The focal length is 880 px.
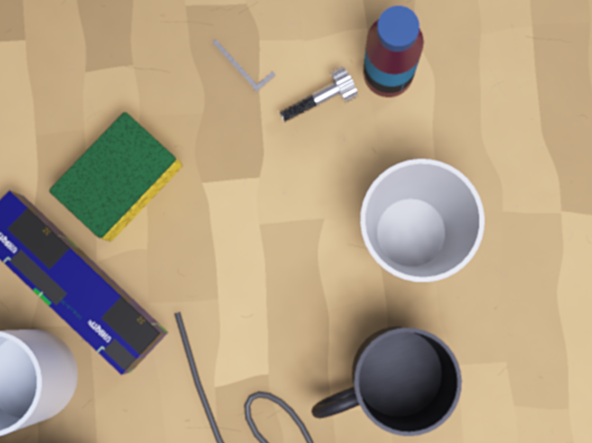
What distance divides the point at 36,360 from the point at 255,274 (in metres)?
0.187

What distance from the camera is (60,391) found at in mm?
691

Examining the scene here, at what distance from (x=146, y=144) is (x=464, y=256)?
269 millimetres

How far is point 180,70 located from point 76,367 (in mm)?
264

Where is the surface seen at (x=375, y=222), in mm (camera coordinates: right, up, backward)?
(65, -1, -711)

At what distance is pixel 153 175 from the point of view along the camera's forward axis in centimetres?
71.2

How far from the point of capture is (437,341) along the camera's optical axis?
2.044ft

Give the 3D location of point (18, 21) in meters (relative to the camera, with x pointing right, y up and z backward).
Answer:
(-0.237, 0.171, -0.768)

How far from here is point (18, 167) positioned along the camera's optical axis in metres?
0.755

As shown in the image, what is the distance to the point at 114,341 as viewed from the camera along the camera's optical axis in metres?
0.700

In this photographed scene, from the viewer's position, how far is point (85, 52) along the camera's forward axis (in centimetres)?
76.3

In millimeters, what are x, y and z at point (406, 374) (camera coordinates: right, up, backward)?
(90, -126, -717)

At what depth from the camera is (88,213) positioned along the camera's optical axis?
711 millimetres

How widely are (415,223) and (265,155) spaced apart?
13.9 cm

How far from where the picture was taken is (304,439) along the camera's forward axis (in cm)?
71.5

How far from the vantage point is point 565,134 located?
2.418ft
